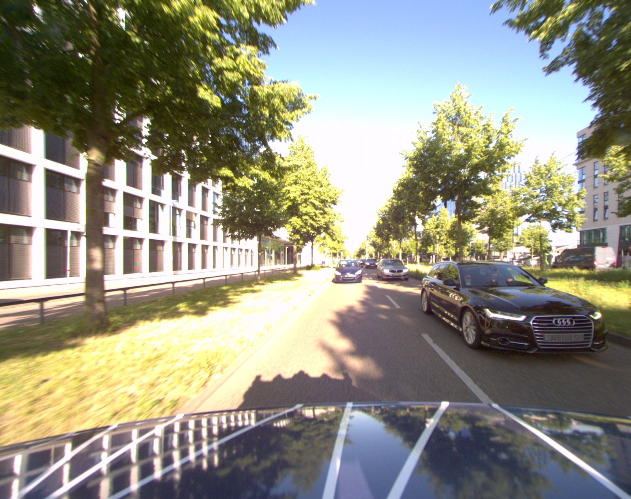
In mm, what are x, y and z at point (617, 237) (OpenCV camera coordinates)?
(47903, -2032, 39133)

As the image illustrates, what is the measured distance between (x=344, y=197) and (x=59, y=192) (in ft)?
64.7

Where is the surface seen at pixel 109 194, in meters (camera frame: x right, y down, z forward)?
(-14.65, -3.92, 22.79)

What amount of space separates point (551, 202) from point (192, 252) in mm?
35217

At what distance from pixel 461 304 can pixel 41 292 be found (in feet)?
64.1

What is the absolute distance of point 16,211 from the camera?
1699 centimetres

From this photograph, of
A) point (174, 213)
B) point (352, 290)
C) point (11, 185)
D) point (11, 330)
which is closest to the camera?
point (11, 330)

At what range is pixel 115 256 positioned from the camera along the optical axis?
75.3 feet

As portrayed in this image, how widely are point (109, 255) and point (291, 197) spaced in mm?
13701

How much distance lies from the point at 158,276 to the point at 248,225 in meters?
16.4

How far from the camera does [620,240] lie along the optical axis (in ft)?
128

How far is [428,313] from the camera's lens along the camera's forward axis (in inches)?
272

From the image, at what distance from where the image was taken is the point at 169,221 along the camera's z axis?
94.6 feet

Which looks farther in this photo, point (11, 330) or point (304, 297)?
point (304, 297)

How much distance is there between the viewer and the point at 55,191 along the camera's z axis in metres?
19.0

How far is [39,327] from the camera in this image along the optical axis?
27.5 ft

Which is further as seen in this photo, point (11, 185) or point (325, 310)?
point (11, 185)

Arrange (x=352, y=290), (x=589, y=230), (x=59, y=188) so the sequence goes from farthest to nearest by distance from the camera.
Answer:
(x=589, y=230) → (x=59, y=188) → (x=352, y=290)

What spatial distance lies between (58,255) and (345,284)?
17.3 metres

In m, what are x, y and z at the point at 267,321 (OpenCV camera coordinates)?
(-1.17, 1.83, 7.33)

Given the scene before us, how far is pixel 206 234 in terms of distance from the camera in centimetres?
3589

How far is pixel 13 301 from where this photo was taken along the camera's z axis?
43.8ft

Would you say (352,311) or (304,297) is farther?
(304,297)
